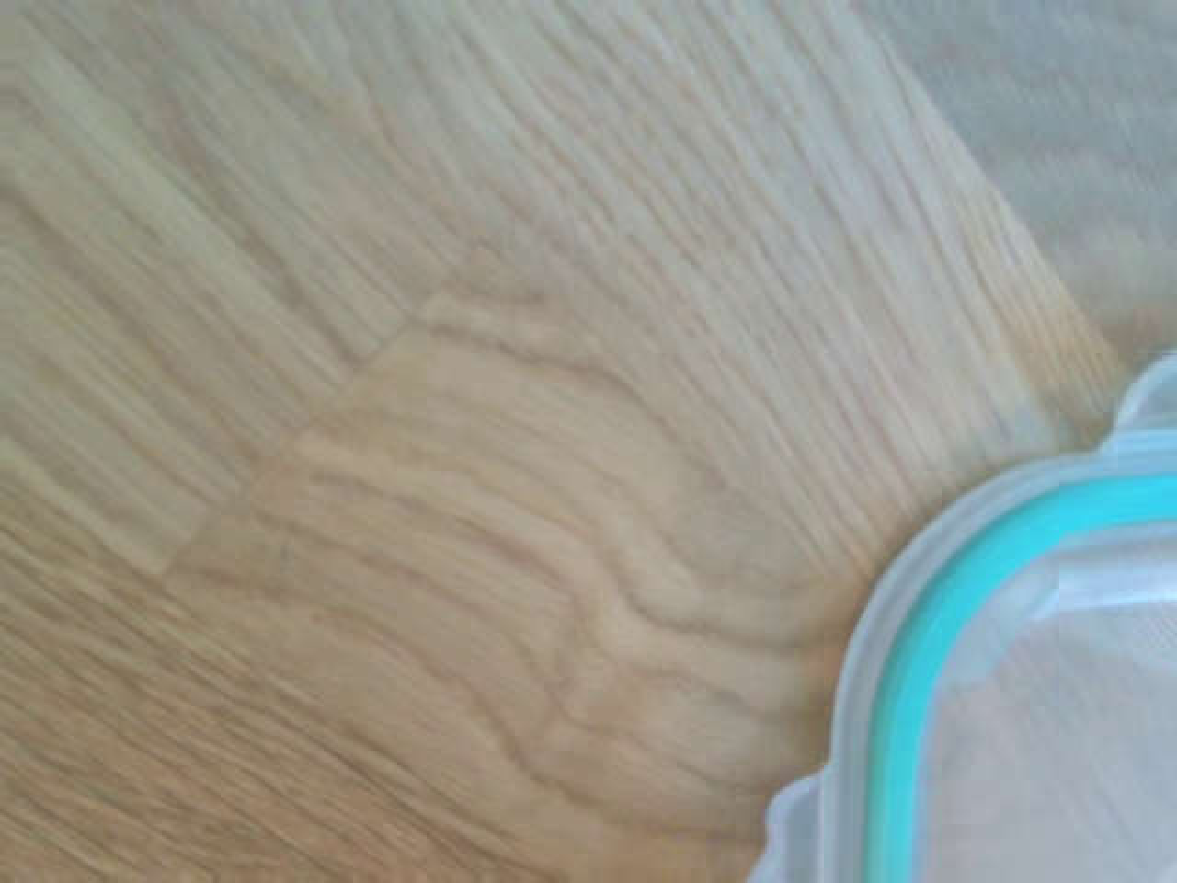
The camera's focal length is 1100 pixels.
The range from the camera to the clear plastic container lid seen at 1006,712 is 16.2cm.
